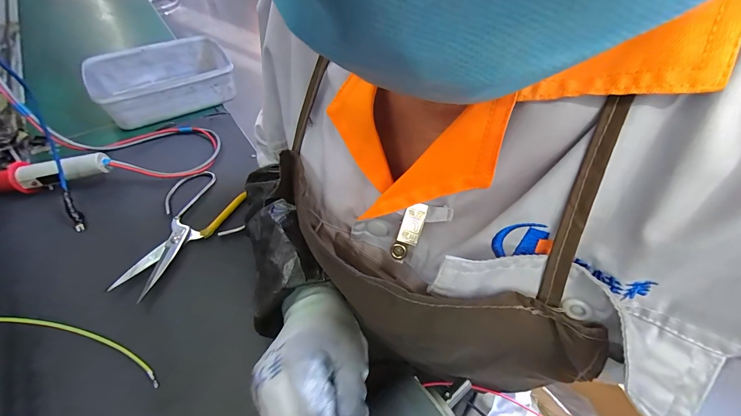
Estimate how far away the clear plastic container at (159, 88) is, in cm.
57.0
